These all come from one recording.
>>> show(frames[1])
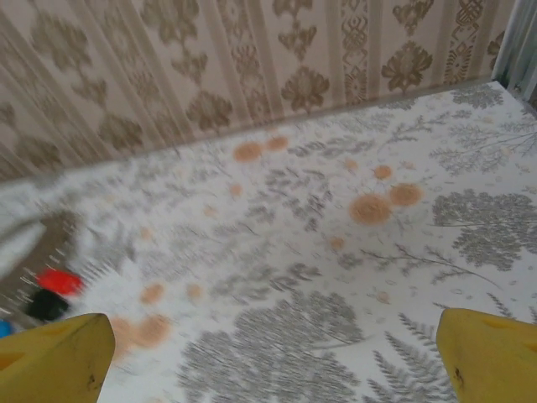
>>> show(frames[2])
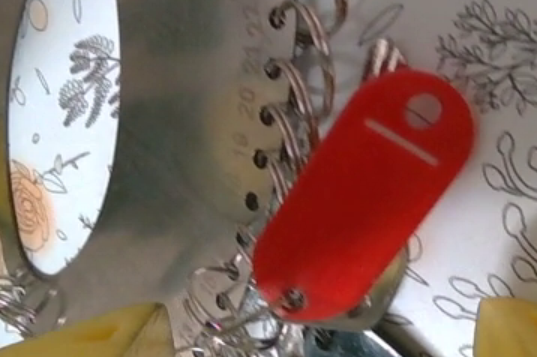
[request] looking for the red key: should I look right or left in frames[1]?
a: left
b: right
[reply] a
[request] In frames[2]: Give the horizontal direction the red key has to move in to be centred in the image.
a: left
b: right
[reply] a
